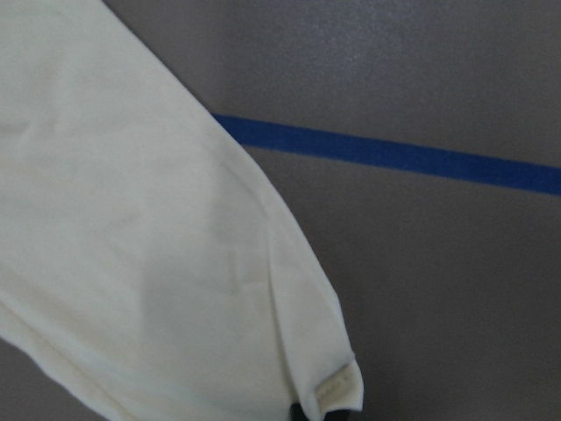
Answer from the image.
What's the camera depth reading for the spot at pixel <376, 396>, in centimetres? about 15.5 cm
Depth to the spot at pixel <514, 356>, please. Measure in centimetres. about 15.3 cm
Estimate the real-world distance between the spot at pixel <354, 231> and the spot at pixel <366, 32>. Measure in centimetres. about 7.6 cm
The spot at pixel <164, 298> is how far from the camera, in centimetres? about 15.7 cm
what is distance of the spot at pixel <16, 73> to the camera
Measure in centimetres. about 15.8 cm
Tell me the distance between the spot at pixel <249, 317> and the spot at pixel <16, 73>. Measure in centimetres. about 13.2 cm
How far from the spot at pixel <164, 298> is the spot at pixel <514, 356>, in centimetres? about 13.5 cm
